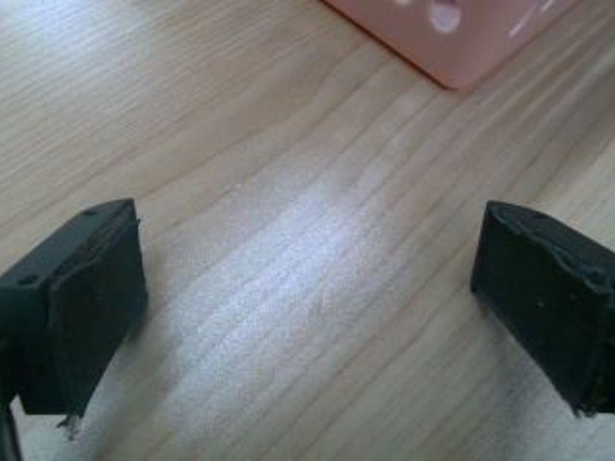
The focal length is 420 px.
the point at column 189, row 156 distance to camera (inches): 4.7
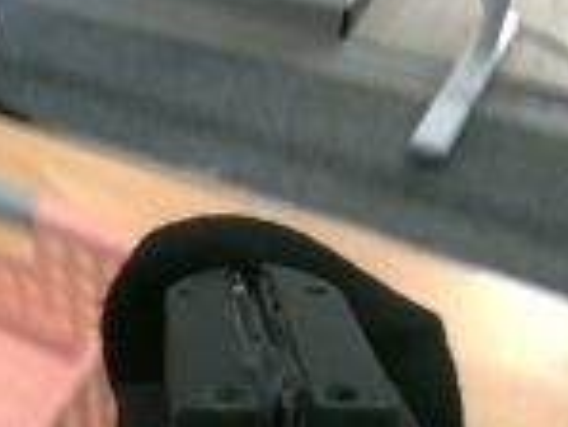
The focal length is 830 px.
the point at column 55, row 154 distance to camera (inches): 19.5
